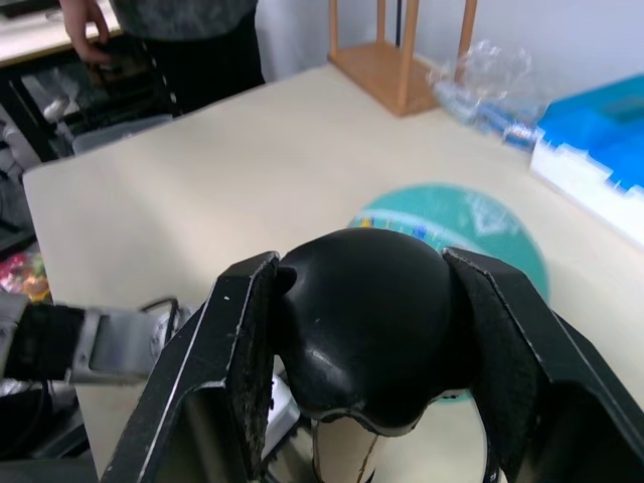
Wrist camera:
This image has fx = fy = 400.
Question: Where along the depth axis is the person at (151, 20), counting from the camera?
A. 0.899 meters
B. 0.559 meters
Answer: A

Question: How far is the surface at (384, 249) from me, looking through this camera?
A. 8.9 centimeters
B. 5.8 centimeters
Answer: A

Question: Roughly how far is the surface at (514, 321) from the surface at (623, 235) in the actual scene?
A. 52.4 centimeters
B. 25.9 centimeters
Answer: A

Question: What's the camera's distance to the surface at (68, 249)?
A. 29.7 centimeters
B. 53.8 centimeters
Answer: B

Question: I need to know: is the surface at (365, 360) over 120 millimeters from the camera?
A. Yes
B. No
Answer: B

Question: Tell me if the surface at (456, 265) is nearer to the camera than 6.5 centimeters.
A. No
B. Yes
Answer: A

